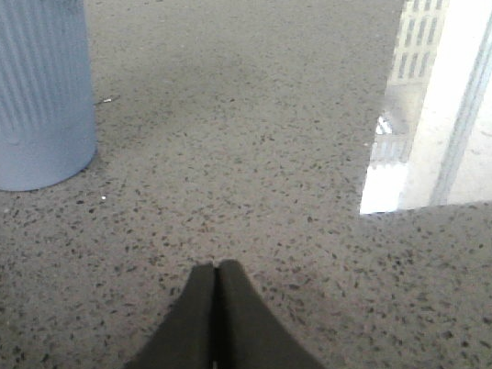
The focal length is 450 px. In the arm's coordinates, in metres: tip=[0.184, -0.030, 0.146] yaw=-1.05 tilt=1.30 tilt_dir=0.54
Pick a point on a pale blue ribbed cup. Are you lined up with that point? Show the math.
Pale blue ribbed cup: at (9, 73)
Spot straight below the gripper: (229, 363)
Error right in the picture ~ -0.073 m
Error up in the picture ~ 0.080 m
Picture right, in the arm's axes = (cos(yaw), sin(yaw)) = (cos(-1.05), sin(-1.05)) = (0.498, -0.867)
Picture up, in the arm's axes = (-sin(yaw), cos(yaw)) = (0.867, 0.498)
Move = error right * picture right + error up * picture up = -0.073 * (0.498, -0.867) + 0.080 * (0.867, 0.498) = (0.033, 0.103) m
Target = tip + move = (0.184, -0.030) + (0.033, 0.103) = (0.217, 0.073) m
Distance to move = sqrt(0.033**2 + 0.103**2) = 0.108 m
Lined up (within 0.02 m)? 0.108 >= 0.02, so no
